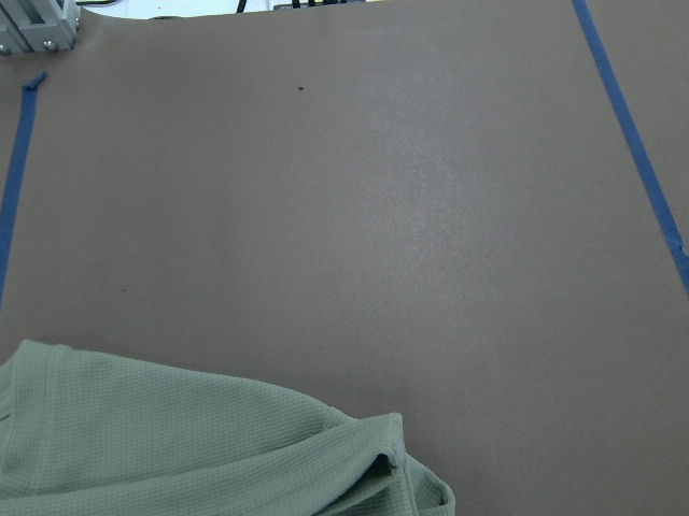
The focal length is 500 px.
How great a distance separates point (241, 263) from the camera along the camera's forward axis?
29.0cm

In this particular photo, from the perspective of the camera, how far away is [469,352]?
0.27 metres

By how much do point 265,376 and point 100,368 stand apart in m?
0.09

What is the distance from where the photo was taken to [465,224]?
30.3cm

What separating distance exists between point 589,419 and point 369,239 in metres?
0.15

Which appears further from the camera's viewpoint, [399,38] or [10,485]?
[399,38]

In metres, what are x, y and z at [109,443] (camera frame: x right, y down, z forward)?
(-0.119, 0.094, 0.249)

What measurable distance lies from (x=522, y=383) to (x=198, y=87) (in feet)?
0.92

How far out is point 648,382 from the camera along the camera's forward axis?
0.26m

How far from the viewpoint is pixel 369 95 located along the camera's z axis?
1.125 feet

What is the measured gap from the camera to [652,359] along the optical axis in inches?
10.59

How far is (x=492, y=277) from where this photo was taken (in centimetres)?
28.8

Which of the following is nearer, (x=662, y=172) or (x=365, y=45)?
(x=662, y=172)

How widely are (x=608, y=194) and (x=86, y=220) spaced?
1.055ft

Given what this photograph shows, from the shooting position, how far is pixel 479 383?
0.26 m

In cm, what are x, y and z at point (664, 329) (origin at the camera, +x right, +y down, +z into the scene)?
(17.7, 4.1, 27.6)

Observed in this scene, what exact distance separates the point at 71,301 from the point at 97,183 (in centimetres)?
7.8

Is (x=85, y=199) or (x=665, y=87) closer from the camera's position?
(x=85, y=199)

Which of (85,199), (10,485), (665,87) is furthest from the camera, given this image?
(665,87)

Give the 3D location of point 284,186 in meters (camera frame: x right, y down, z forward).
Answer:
(-0.038, -0.044, 0.312)

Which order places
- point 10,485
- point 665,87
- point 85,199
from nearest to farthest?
point 10,485
point 85,199
point 665,87

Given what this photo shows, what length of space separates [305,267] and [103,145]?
6.22 inches

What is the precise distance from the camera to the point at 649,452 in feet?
0.82
